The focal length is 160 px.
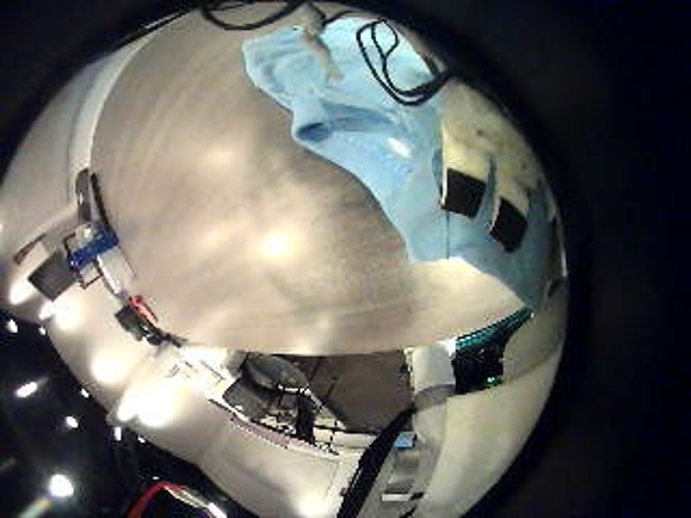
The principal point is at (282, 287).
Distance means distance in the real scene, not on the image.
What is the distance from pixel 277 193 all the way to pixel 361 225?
0.105 meters

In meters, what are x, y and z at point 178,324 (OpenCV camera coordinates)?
(-0.449, 0.164, 0.623)

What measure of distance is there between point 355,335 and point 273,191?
0.250 m

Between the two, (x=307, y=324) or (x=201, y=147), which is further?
(x=307, y=324)

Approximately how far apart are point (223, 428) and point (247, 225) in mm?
5112

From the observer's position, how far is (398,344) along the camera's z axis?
0.730 ft

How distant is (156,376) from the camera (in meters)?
3.139

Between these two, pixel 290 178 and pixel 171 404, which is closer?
pixel 290 178

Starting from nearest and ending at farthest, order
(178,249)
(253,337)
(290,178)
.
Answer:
1. (290,178)
2. (178,249)
3. (253,337)

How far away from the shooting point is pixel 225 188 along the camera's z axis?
200 mm

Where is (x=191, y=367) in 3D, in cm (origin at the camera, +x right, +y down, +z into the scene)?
(-170.4, 153.3, 262.0)

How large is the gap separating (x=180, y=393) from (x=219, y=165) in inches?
193.96

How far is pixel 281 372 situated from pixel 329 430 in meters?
3.545

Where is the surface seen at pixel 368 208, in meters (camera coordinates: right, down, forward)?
(0.092, -0.084, 0.147)

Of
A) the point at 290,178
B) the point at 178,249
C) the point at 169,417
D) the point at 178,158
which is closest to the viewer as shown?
the point at 290,178

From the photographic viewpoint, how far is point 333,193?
0.505 feet

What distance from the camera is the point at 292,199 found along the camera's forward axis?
17.6 centimetres

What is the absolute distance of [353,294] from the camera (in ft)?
0.697

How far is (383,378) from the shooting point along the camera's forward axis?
1.461 m

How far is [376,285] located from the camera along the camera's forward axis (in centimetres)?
19.0

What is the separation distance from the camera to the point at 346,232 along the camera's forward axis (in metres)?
0.172

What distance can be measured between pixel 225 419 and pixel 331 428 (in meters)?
2.724

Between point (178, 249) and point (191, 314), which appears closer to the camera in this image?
point (178, 249)
